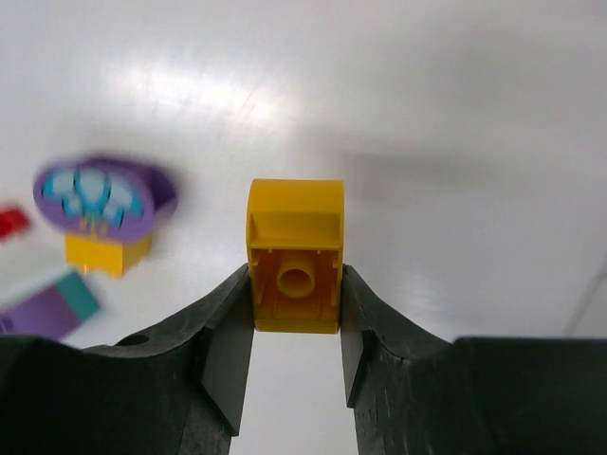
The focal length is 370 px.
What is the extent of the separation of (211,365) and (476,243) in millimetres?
178

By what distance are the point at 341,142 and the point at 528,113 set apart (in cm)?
9.7

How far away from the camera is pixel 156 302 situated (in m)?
0.241

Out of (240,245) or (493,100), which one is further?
(240,245)

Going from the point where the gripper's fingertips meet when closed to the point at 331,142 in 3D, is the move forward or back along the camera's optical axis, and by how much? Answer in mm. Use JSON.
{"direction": "forward", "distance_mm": 51}

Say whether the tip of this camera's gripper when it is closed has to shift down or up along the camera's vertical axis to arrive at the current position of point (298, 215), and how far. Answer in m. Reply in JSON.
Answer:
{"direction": "up", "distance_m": 0.022}

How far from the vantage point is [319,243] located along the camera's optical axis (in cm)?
12.2

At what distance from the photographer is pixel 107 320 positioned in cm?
24.9

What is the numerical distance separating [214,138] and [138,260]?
83 millimetres

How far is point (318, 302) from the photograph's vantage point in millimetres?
137

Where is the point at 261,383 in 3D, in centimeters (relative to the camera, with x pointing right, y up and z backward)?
(-3.5, -11.0, -25.7)

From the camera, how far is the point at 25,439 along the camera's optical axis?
34 mm

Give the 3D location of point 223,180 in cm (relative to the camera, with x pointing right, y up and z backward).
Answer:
(-5.0, 2.5, -21.1)

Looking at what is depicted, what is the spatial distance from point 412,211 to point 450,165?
32mm

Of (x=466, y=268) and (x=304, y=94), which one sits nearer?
(x=304, y=94)

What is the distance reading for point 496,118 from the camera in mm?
191

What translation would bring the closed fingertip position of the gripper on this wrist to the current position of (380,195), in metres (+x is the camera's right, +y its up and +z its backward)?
(0.044, 0.035, -0.059)

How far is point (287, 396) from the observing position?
25.9 cm

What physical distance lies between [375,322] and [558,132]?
16.9cm

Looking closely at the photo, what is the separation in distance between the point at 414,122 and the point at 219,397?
0.530ft

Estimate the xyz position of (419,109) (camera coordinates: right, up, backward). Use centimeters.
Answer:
(5.6, 6.0, -19.2)

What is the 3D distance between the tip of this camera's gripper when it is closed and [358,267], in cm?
8.2

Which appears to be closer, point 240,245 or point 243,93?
point 243,93

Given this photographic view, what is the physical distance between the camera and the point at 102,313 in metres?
0.247

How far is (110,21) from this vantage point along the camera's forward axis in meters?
0.188
